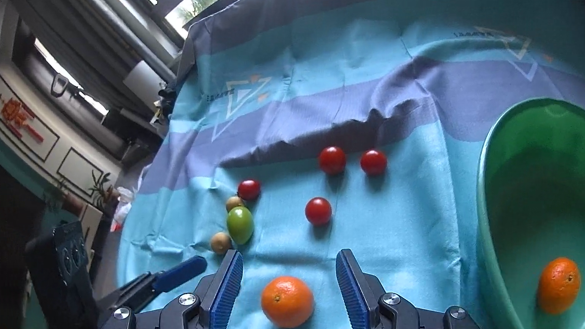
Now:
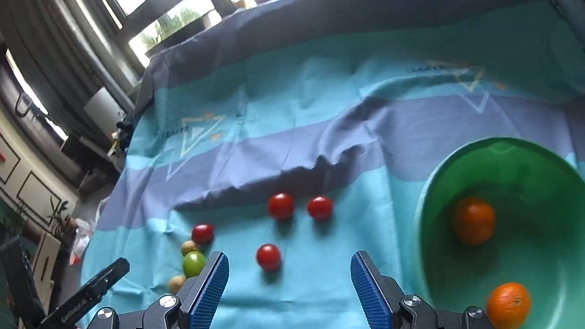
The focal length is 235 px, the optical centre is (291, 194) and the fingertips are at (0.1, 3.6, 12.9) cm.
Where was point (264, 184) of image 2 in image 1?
[315, 138]
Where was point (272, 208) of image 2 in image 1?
[322, 162]
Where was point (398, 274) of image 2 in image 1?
[456, 231]
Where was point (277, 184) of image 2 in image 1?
[329, 137]
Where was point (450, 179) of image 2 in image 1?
[507, 137]
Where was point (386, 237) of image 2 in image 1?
[443, 191]
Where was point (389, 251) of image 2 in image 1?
[447, 206]
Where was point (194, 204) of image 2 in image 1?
[241, 160]
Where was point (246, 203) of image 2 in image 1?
[296, 157]
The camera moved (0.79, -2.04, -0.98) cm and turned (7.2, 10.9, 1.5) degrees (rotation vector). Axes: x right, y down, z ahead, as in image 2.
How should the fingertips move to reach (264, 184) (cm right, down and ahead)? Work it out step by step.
Same point in image 1: (315, 138)
Lens distortion: too large to triangulate
Depth ≈ 29.1 cm
Right of the camera = (x - centre x) × depth / focal length = (264 - 291) × 29.1 / 235 = -3.3 cm
Down from the camera = (y - centre y) × depth / focal length = (184 - 194) × 29.1 / 235 = -1.2 cm
Offset = (right, down, depth) - fingertips = (-3.3, -1.2, 29.1) - (0.1, 3.6, 12.9) = (-3.4, -4.8, 16.2) cm
Between the fingers? no
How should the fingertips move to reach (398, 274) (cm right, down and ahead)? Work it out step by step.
Same point in image 1: (456, 231)
Lens distortion: too large to triangulate
Depth ≈ 15.9 cm
Right of the camera ≈ 8.3 cm
Down from the camera ≈ 6.1 cm
Offset = (right, down, depth) - fingertips = (8.3, 6.1, 15.9) - (0.1, 3.6, 12.9) = (8.2, 2.5, 3.0) cm
Between the fingers? no
